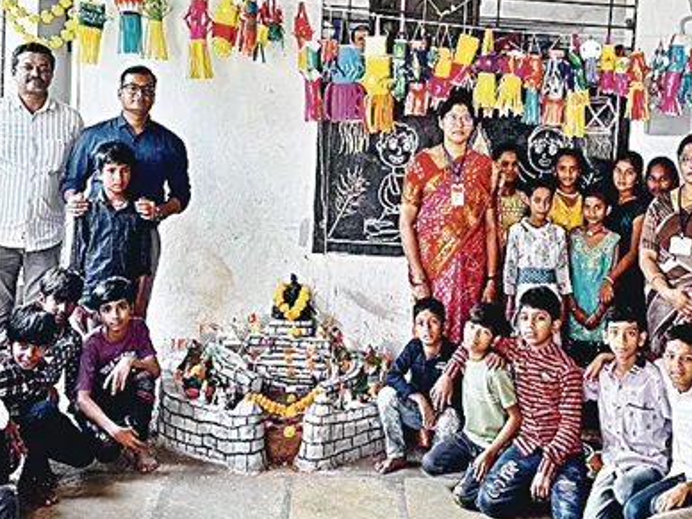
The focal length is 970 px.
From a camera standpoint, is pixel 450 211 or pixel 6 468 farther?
pixel 450 211

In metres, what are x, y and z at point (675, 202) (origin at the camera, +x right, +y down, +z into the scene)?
(1.39, -0.24, 4.02)

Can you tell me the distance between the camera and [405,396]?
4.12 m

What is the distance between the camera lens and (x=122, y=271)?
412 cm

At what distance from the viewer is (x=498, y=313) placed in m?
3.80

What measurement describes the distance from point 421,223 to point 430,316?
1.56ft

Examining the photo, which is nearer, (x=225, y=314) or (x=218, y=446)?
(x=218, y=446)

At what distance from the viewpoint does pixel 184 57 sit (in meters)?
4.72

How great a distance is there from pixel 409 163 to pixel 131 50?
4.65 feet

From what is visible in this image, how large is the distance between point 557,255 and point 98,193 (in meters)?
1.96

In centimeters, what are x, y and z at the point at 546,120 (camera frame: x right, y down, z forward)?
(97, -67, 461)

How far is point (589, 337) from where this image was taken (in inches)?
167

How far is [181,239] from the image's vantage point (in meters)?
4.85

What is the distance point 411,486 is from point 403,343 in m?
1.25

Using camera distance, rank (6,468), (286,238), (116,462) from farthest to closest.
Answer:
(286,238)
(116,462)
(6,468)

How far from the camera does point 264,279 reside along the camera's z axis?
494 centimetres

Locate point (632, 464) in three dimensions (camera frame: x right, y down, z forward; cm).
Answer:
(102, 73, 346)

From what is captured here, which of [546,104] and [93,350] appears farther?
[546,104]

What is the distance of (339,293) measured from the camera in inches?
197

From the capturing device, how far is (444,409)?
13.2 ft

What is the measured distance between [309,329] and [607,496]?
64.0 inches

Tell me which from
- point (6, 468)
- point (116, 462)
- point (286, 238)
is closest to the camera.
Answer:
point (6, 468)

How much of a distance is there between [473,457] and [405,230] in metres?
1.05
